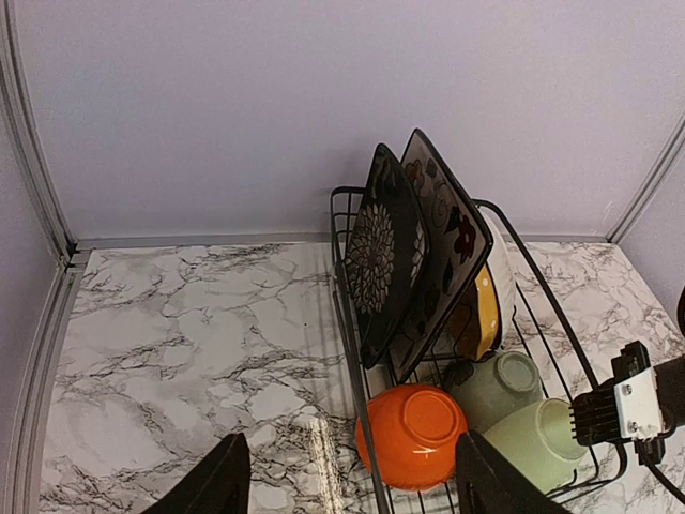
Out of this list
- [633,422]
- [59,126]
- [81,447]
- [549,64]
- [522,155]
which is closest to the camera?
[633,422]

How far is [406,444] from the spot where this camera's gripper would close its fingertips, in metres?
0.23

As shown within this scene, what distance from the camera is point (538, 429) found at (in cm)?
24.4

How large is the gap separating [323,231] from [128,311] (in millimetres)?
314

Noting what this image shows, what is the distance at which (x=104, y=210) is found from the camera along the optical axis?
0.46 metres

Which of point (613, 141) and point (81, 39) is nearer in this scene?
point (81, 39)

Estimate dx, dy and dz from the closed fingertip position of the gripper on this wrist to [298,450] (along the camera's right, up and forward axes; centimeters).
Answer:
(-5.2, -13.4, 23.7)

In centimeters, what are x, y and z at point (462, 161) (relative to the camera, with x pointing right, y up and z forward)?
(18.0, 16.3, 53.6)

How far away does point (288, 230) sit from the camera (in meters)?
0.56

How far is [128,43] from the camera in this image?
31.0 cm

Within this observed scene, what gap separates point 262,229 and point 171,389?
288 millimetres

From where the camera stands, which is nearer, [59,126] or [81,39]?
[81,39]

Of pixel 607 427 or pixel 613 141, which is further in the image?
pixel 613 141

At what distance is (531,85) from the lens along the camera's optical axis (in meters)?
0.45

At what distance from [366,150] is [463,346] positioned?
0.960 ft

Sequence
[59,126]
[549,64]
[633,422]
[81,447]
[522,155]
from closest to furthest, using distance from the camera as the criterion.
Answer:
[633,422] → [81,447] → [59,126] → [549,64] → [522,155]

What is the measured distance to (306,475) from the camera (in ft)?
1.02

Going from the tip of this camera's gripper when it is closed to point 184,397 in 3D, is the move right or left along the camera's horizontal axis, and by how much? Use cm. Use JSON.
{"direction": "left", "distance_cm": 17.7}

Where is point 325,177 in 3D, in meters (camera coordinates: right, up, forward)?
(-0.033, 0.126, 0.512)

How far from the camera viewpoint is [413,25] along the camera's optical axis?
14.57 inches

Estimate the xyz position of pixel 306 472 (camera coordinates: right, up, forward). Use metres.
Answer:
(-0.042, -0.205, 0.315)

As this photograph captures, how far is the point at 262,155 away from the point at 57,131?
0.30m

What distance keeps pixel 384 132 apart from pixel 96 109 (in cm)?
38.9

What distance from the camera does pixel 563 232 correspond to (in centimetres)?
73.0

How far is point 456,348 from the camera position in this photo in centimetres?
42.2

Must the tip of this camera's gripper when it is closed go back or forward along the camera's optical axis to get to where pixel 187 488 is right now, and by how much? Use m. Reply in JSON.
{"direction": "back", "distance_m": 0.030}

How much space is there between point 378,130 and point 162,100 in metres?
0.29
